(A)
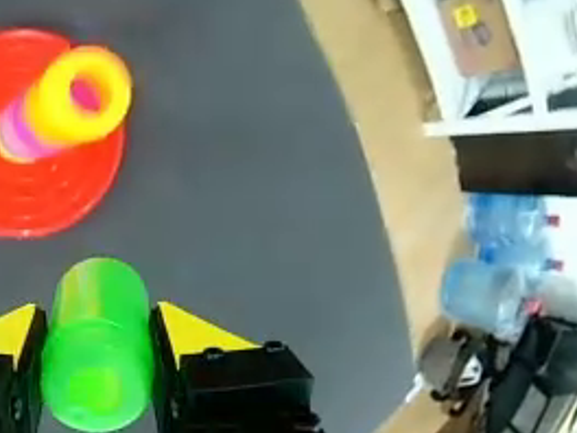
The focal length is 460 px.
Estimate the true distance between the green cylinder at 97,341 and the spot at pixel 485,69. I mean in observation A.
Measured point to point, the green cylinder at 97,341 and the spot at pixel 485,69 are 175.2 centimeters apart.

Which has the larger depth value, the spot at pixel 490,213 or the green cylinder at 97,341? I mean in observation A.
Measured from the camera, the farther of the spot at pixel 490,213 and the green cylinder at 97,341 is the spot at pixel 490,213.

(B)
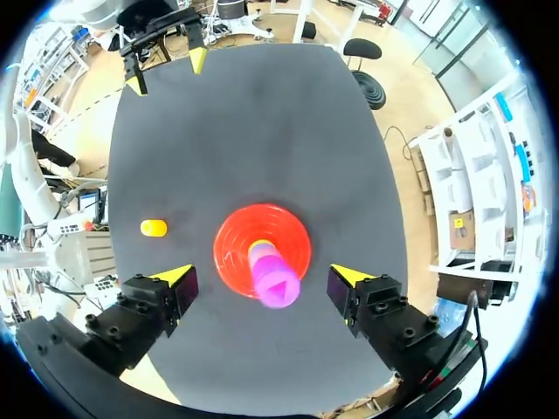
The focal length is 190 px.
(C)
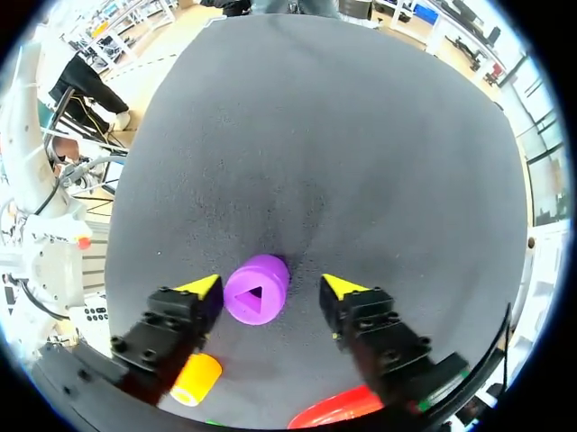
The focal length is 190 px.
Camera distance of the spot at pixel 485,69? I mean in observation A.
The picture puts the spot at pixel 485,69 at a depth of 156.2 centimeters.

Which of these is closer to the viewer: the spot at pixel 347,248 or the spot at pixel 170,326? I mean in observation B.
Of the spot at pixel 347,248 and the spot at pixel 170,326, the one in front from the camera's view is the spot at pixel 170,326.

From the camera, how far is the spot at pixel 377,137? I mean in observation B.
The z-distance from the camera to the spot at pixel 377,137 is 36.0 centimeters.

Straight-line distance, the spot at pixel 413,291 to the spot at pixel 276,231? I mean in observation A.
The spot at pixel 413,291 and the spot at pixel 276,231 are 145.2 centimeters apart.

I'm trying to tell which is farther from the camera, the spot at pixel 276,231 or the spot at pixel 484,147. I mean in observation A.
Comparing the spot at pixel 276,231 with the spot at pixel 484,147, the object at greater depth is the spot at pixel 484,147.

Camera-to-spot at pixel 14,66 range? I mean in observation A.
The scene depth at the spot at pixel 14,66 is 29.4 centimeters.

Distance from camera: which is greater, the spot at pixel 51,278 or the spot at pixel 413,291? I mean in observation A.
Seen from the camera, of the spot at pixel 51,278 and the spot at pixel 413,291 the further one is the spot at pixel 413,291.

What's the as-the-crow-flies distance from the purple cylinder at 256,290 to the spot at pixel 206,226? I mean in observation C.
Taking depth into account, the purple cylinder at 256,290 and the spot at pixel 206,226 are 7.6 centimeters apart.

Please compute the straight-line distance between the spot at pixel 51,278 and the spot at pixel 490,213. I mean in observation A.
Measured point to point, the spot at pixel 51,278 and the spot at pixel 490,213 are 193.3 centimeters apart.

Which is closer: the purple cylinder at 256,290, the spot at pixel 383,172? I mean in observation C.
Checking the purple cylinder at 256,290 against the spot at pixel 383,172, the one with less depth is the purple cylinder at 256,290.

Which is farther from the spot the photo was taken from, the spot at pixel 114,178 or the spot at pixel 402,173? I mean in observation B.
When the spot at pixel 114,178 and the spot at pixel 402,173 are compared by camera distance, the farther is the spot at pixel 402,173.

